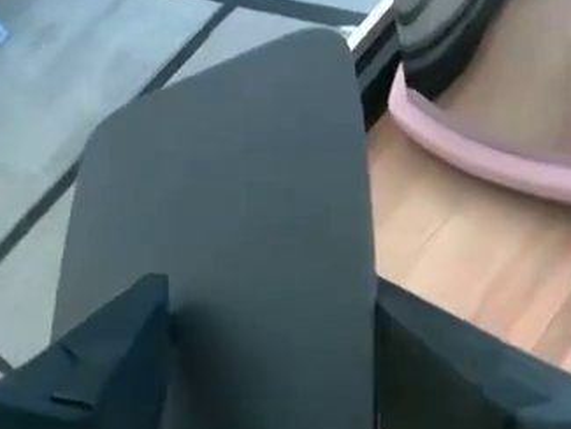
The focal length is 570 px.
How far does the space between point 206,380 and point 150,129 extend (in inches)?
2.40

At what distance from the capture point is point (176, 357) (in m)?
0.10

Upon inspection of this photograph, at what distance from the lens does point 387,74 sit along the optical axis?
24.2cm

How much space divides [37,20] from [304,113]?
109.65 inches

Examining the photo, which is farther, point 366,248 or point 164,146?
point 164,146

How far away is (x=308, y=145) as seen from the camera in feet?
0.35

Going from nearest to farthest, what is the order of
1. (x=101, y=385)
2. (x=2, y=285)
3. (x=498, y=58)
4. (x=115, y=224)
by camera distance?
(x=101, y=385)
(x=115, y=224)
(x=498, y=58)
(x=2, y=285)

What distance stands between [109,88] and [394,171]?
1880 millimetres

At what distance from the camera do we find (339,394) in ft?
0.29

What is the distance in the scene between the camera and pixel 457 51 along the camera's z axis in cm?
17.9

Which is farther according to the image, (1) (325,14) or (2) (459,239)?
(1) (325,14)

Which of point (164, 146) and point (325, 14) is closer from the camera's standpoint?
point (164, 146)

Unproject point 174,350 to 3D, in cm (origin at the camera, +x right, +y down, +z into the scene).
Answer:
(-2.0, 2.5, 10.3)

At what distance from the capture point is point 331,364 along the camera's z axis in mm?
90

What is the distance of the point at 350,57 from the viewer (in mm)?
113

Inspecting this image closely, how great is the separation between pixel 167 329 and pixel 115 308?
0.043 ft

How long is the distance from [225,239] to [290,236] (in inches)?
0.52

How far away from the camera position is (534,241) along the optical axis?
0.19 m

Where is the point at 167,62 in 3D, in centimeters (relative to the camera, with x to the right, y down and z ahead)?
(-40.0, -51.4, 188.0)

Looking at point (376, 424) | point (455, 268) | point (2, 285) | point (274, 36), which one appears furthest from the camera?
point (274, 36)

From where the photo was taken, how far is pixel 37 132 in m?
1.95

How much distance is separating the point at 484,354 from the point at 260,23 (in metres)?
1.85

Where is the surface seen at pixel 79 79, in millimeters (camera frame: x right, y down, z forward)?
(-772, -505, 2047)
